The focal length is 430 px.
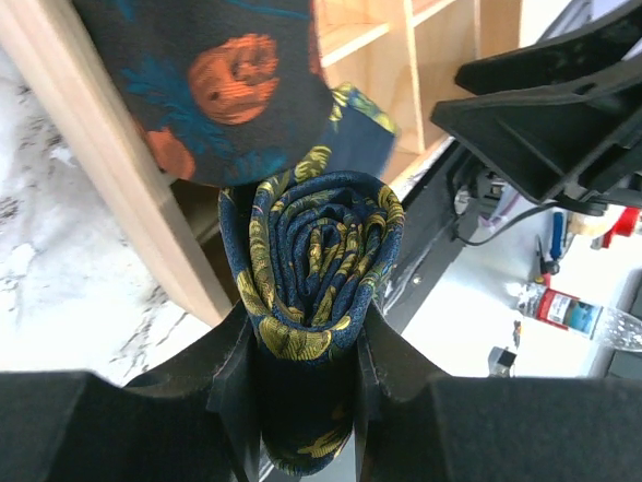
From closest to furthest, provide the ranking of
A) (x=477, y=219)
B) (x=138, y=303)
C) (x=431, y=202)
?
(x=138, y=303) < (x=431, y=202) < (x=477, y=219)

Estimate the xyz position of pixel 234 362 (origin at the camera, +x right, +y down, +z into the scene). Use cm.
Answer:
(-1.7, 2.4, 8.4)

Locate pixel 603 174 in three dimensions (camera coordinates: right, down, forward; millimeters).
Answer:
(147, -35, 217)

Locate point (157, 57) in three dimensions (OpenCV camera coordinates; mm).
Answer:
(-38, -42, 99)

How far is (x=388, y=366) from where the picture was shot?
8.4 cm

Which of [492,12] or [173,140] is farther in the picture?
[492,12]

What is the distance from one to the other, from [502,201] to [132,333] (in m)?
0.471

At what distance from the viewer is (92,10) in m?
0.098

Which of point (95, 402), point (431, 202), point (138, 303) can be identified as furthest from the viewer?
point (431, 202)

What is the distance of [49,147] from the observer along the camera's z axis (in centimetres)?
15.8

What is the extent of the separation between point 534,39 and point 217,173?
50.9 centimetres

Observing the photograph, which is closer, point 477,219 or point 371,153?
point 371,153

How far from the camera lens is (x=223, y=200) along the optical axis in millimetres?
118

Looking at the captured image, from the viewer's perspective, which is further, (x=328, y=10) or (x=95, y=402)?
(x=328, y=10)

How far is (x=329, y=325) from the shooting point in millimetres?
104

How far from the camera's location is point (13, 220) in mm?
156

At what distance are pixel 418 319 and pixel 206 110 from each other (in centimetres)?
39.1

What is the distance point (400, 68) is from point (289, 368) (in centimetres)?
18.5

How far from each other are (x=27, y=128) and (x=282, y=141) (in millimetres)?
99

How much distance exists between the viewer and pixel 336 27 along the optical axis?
0.741 ft

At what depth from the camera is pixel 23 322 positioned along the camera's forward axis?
168 mm

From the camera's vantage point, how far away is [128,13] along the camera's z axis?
3.70 inches

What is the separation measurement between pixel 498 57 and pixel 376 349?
9.43 inches
